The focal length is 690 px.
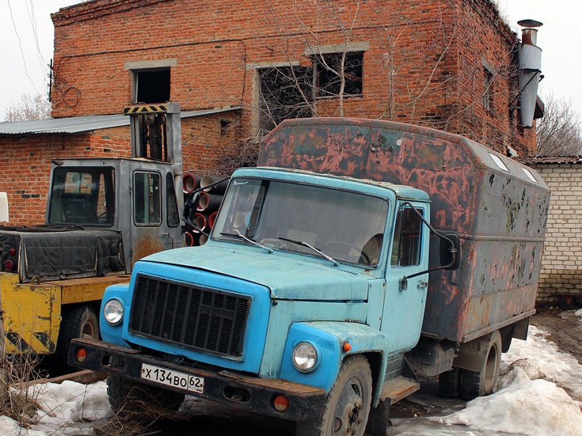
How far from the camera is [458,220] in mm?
6359

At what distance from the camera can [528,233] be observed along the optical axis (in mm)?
8472

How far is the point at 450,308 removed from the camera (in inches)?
252

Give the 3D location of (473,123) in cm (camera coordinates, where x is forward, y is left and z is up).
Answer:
(1496, -402, 209)

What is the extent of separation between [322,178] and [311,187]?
119 millimetres

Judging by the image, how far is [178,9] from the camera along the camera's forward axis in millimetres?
17770

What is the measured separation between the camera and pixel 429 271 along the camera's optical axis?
18.8 feet

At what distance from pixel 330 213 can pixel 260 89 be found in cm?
1175

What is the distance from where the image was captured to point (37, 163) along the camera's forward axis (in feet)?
45.7

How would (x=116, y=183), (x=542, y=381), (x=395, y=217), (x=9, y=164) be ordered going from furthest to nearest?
(x=9, y=164) > (x=116, y=183) > (x=542, y=381) > (x=395, y=217)

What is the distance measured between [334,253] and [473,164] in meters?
1.75

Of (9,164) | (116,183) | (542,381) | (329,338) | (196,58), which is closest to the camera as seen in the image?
(329,338)

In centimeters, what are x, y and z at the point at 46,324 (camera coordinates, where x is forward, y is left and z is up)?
(675, 236, -102)

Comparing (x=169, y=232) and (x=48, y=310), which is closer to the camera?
(x=48, y=310)

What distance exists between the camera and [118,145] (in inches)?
545

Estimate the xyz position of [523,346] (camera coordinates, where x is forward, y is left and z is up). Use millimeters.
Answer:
(10503, -3598, -1995)

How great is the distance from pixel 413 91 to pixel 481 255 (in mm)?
8684

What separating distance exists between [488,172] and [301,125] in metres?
1.94

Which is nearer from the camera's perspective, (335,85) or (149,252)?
(149,252)

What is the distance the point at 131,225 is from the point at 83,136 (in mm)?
5767

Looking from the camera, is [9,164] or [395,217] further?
[9,164]

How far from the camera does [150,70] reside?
18368 mm

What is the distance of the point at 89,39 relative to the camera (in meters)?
19.1
